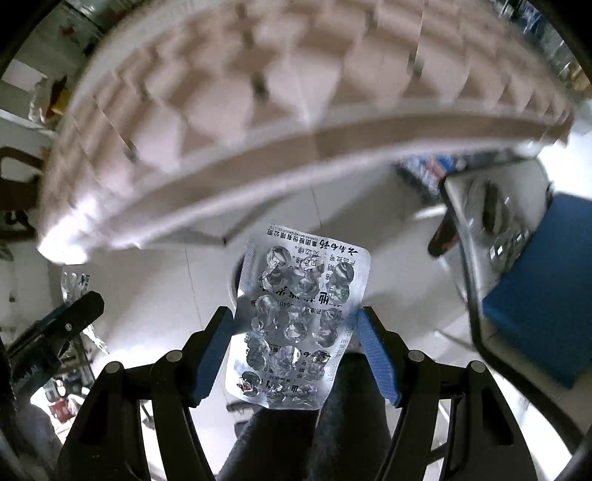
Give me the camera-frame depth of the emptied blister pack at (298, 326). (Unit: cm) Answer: 11 cm.
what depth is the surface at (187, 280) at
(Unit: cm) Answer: 89 cm.
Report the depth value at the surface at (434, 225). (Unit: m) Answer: 0.76 m.
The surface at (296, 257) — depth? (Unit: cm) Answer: 11 cm.
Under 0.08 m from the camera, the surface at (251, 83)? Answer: No.
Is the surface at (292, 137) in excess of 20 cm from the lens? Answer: No.
